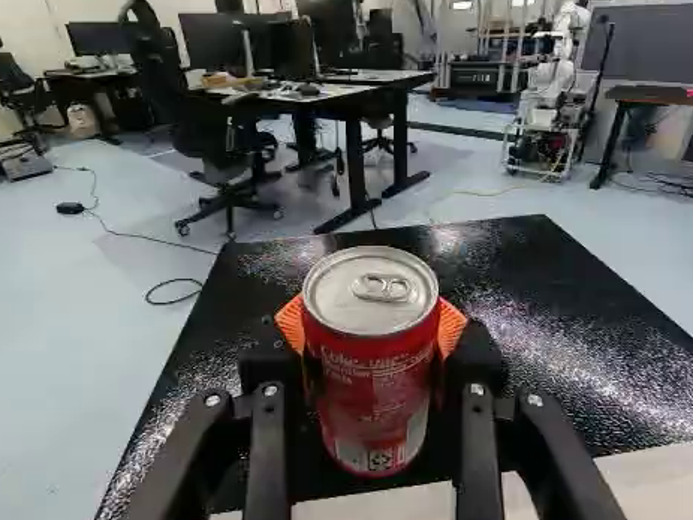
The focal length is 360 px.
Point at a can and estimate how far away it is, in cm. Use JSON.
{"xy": [368, 313], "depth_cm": 13.5}
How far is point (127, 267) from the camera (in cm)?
189.7
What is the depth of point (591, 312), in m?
0.349
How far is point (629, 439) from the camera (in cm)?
24.1
